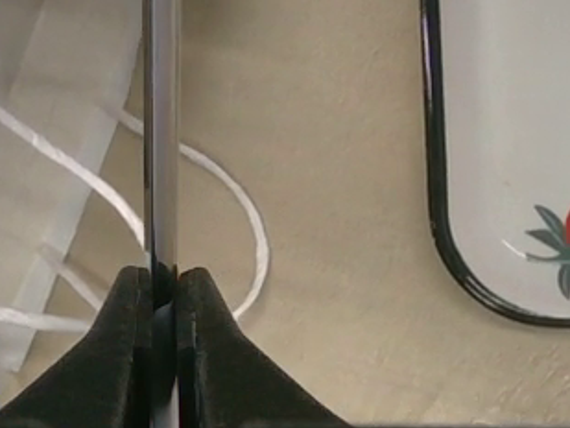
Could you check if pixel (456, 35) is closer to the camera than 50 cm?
Yes.
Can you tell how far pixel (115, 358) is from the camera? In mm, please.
96 mm.
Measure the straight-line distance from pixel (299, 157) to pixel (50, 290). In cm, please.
13.1 cm.
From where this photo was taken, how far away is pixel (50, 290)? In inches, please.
14.2 in.
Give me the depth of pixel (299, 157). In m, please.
0.337 m.
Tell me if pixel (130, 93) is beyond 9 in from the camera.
Yes.
